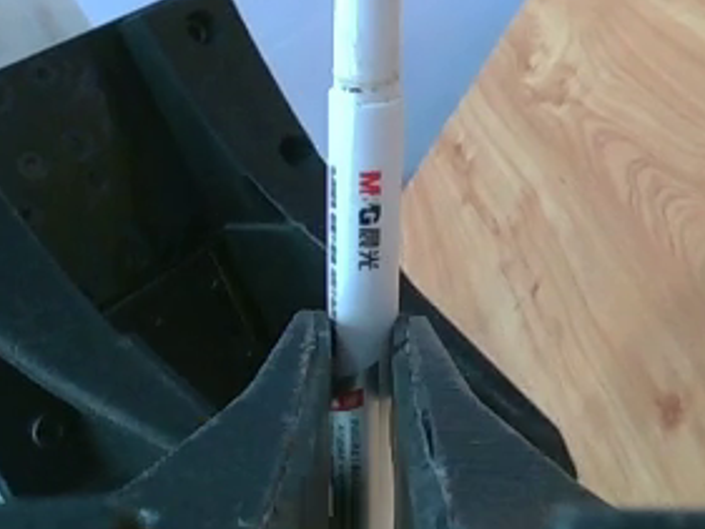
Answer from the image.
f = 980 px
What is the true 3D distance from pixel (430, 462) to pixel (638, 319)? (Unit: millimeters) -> ~343mm.
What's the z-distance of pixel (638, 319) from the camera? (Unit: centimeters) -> ~41.4cm.
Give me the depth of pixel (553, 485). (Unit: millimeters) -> ~85mm.
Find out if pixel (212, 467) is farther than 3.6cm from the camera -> Yes.
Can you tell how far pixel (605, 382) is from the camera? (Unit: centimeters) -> ~41.7cm.
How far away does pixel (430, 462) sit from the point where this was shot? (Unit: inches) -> ~3.6in.
